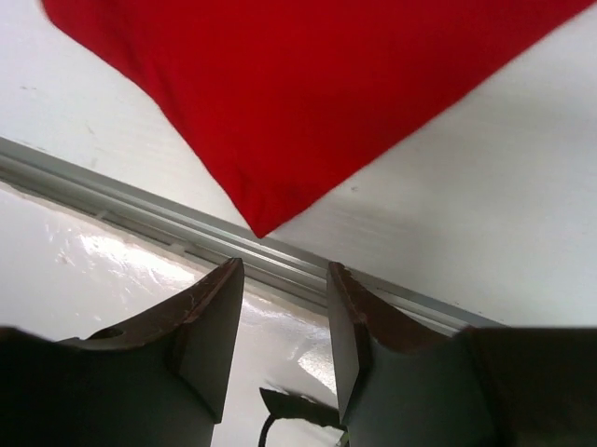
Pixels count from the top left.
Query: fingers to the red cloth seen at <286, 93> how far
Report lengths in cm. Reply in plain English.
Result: The separation between the fingertips and the red cloth seen at <286, 93> measures 6.8 centimetres.
